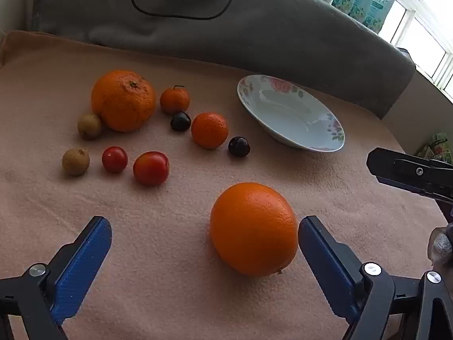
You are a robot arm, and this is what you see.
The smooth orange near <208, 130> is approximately 40 mm in width.
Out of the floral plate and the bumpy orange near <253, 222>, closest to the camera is the bumpy orange.
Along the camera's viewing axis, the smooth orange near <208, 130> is 258 mm out.
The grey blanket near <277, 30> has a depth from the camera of 360 mm.
